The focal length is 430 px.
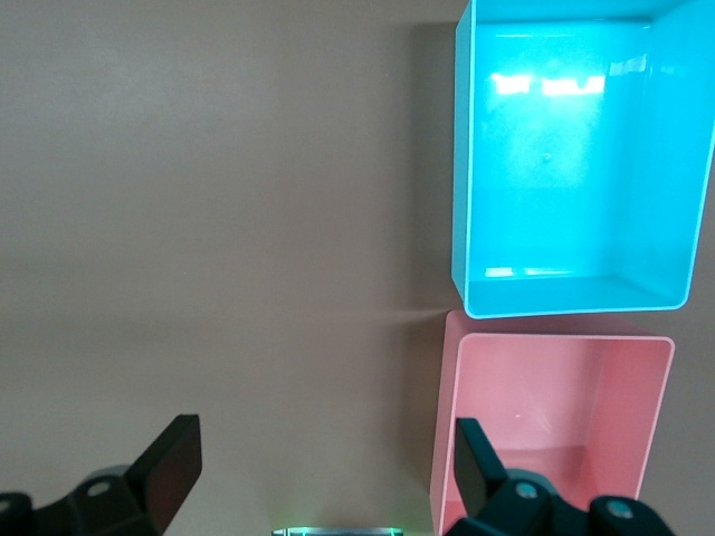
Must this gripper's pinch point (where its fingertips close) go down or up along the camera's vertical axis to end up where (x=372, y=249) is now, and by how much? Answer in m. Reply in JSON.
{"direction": "up", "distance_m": 0.084}

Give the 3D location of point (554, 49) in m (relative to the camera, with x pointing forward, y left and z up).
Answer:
(0.475, -0.215, 0.244)

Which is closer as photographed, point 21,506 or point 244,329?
point 21,506

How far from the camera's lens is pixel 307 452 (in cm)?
60.0

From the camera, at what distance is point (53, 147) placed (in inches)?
18.89

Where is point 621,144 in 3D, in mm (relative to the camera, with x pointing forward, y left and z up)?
(504, -307, 147)

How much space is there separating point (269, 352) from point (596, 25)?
537 millimetres

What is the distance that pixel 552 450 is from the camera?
609mm

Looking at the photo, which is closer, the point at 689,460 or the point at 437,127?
the point at 437,127

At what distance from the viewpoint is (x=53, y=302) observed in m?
0.528

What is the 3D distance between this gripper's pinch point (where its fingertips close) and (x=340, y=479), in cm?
51.1

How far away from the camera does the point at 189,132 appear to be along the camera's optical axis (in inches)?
18.83

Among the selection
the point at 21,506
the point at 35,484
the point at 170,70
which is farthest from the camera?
the point at 35,484

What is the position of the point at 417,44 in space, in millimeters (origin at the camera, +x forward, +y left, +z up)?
(462, -61, 243)

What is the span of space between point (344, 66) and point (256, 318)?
12.29 inches

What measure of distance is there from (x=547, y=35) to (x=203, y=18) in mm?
371

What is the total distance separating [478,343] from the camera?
563 mm

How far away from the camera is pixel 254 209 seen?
1.649 feet

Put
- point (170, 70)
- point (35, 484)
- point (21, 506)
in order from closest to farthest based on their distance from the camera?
1. point (21, 506)
2. point (170, 70)
3. point (35, 484)

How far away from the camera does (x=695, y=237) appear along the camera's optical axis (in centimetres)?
43.1

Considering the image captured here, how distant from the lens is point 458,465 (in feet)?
0.460

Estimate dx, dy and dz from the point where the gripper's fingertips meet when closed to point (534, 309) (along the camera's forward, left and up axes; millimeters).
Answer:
(295, -196, 17)

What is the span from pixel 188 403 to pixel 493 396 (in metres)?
0.409

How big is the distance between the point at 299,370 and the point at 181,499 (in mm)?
434

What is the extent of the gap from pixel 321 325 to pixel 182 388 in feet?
0.665

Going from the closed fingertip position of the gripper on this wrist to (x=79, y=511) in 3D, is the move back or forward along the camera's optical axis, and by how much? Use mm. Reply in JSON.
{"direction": "back", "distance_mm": 66}

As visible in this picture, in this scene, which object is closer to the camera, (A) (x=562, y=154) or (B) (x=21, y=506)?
(B) (x=21, y=506)
